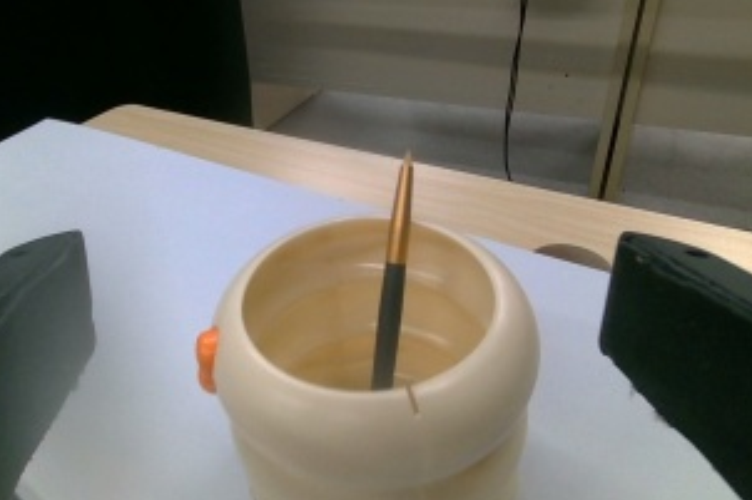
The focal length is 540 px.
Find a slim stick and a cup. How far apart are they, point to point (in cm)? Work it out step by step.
Slim stick: pixel (392, 297), depth ≈ 18.5 cm
Cup: pixel (407, 449), depth ≈ 13.6 cm
Gap across the image ≈ 3.1 cm
Depth gap = 18.5 - 13.6 = 4.9 cm
Total distance = √(gap across the image² + depth gap²) = √(3.1² + 4.9²) = 5.8 cm
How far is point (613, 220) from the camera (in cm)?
36.5
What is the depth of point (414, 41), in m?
1.45
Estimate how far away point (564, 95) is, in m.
1.32
